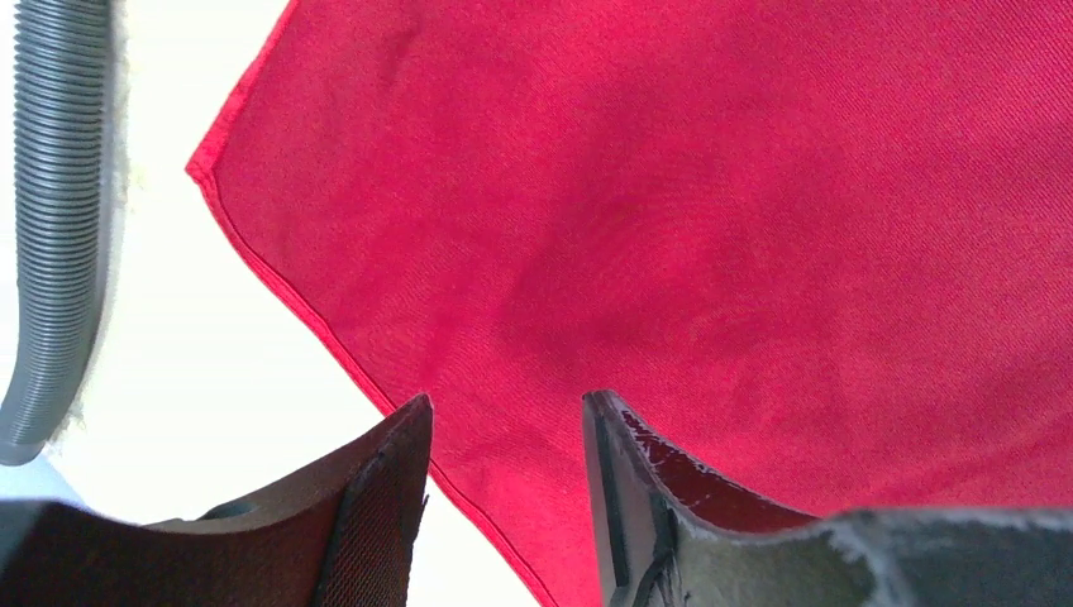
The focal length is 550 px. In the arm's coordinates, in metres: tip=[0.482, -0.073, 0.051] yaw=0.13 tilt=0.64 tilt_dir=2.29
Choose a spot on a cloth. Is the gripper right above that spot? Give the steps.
Cloth: pixel (709, 208)
Spot straight below the gripper: (560, 355)
Gap right in the picture ≈ 0.042 m
Gap up in the picture ≈ 0.050 m
Picture right, in the arm's axes = (cos(yaw), sin(yaw)) = (cos(0.13), sin(0.13)) = (0.992, 0.130)
Picture up, in the arm's axes = (-sin(yaw), cos(yaw)) = (-0.130, 0.992)
Move = gap right × picture right + gap up × picture up = 0.042 × (0.992, 0.130) + 0.050 × (-0.130, 0.992) = (0.035, 0.055) m
New position = tip + move = (0.482, -0.073) + (0.035, 0.055) = (0.517, -0.018) m
Length of the move = √(0.035² + 0.055²) = 0.065 m
Lined up (within 0.02 m)? 0.065 ≥ 0.02, so no
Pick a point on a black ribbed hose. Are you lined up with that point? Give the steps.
Black ribbed hose: pixel (57, 342)
Spot straight below the gripper: (560, 355)
Gap right in the picture ≈ -0.235 m
Gap up in the picture ≈ -0.022 m, ignoring height (the point only appears above the landing spot because of the viewpoint)
Picture right, in the arm's axes = (cos(yaw), sin(yaw)) = (cos(0.13), sin(0.13)) = (0.992, 0.130)
Picture up, in the arm's axes = (-sin(yaw), cos(yaw)) = (-0.130, 0.992)
Move = gap right × picture right + gap up × picture up = -0.235 × (0.992, 0.130) + (-0.022) × (-0.130, 0.992) = (-0.230, -0.052) m
New position = tip + move = (0.482, -0.073) + (-0.230, -0.052) = (0.252, -0.125) m
Length of the move = √((-0.230)² + (-0.052)²) = 0.236 m
Lined up (within 0.02 m)? 0.236 ≥ 0.02, so no
